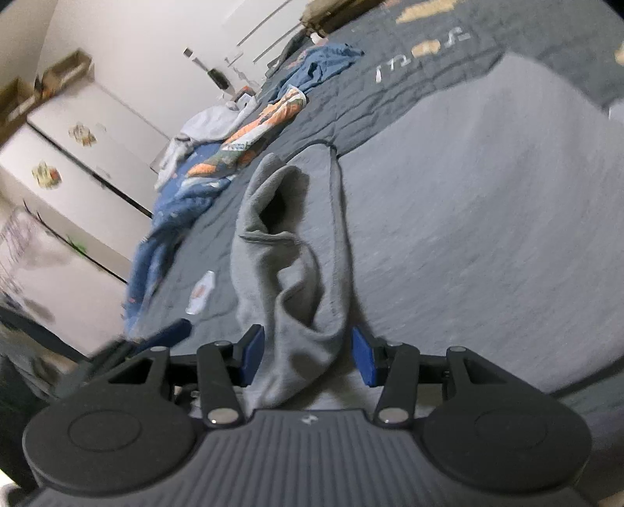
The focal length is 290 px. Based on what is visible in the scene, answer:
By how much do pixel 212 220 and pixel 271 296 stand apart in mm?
417

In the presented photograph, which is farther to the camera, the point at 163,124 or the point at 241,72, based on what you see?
the point at 163,124

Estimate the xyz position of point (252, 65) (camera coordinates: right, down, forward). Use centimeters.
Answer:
(-38.0, -133.9, 161.7)

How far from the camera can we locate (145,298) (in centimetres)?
60.1

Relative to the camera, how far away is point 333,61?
61.1 cm

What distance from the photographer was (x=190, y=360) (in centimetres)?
8.4

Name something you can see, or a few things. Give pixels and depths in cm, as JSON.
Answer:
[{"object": "crumpled sleeve", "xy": [289, 242], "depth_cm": 22.6}]

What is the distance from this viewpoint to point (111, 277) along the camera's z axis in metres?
1.947

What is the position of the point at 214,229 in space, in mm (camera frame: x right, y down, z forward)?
(-177, -62, 525)

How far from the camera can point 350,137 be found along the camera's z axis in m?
0.363

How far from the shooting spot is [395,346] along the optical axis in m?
0.097

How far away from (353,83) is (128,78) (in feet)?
7.604

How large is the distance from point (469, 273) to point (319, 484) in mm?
130

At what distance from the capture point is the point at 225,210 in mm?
548

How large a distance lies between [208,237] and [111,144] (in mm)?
2053

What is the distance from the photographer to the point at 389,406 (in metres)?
0.060

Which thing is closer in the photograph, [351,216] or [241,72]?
[351,216]

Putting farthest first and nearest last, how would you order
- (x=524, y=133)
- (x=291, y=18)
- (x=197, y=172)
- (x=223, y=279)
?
(x=291, y=18), (x=197, y=172), (x=223, y=279), (x=524, y=133)
